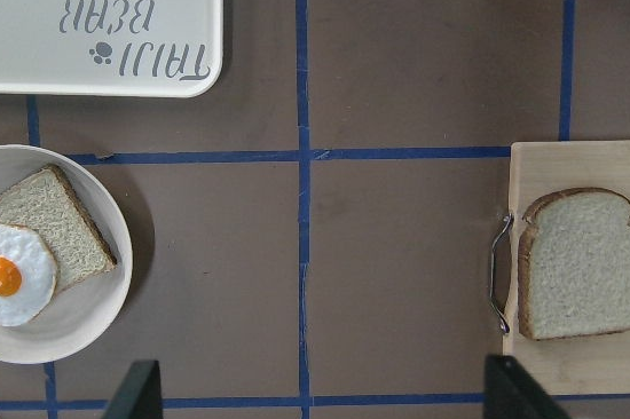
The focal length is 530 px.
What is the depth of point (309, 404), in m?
0.51
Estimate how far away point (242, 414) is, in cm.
51.6
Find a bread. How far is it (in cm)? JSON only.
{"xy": [579, 245], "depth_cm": 47.0}
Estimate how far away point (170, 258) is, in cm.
49.7
